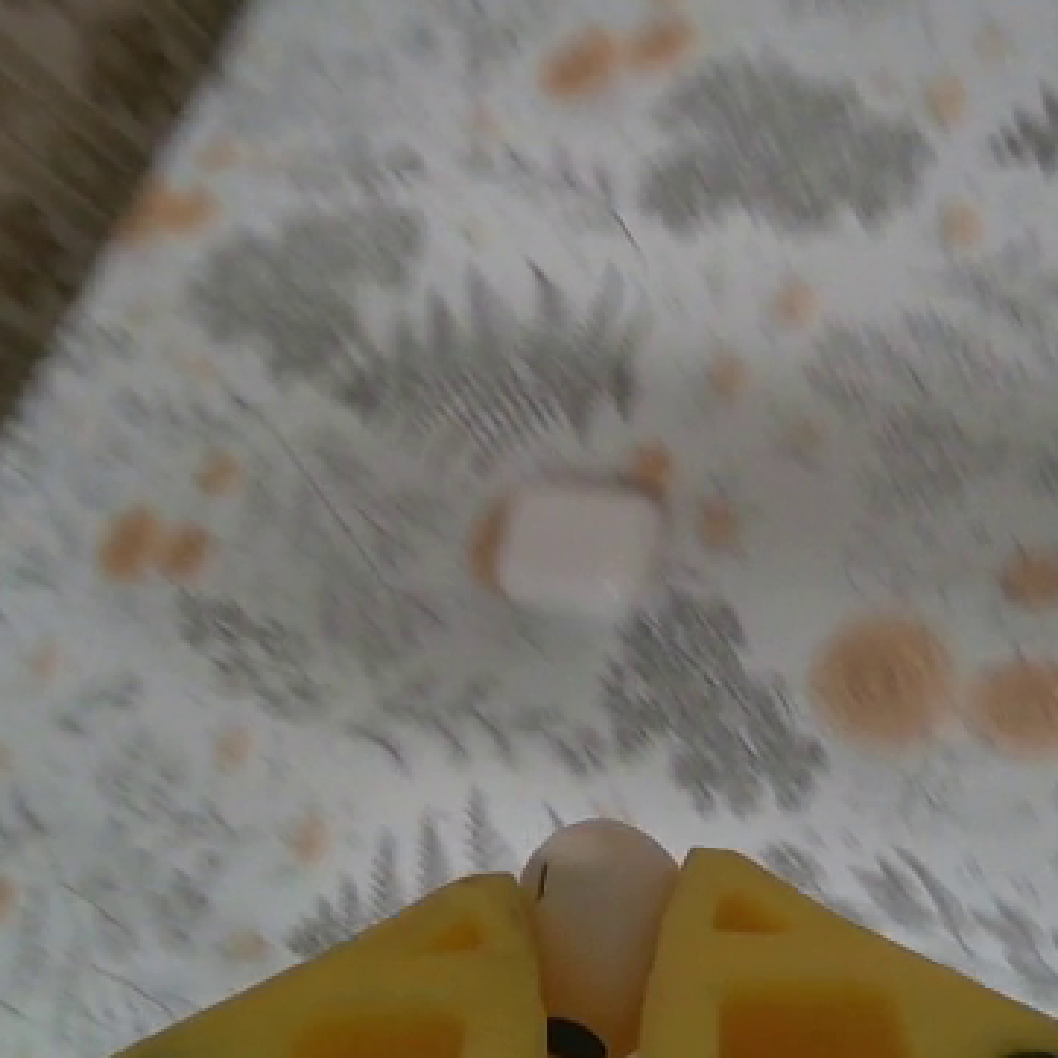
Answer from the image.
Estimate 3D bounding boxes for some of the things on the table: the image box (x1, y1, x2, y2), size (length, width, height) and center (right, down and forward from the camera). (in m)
white square object: [497, 485, 663, 620], [0.055, 0.044, 0.019], [0.020, 0.009, 0.398] m

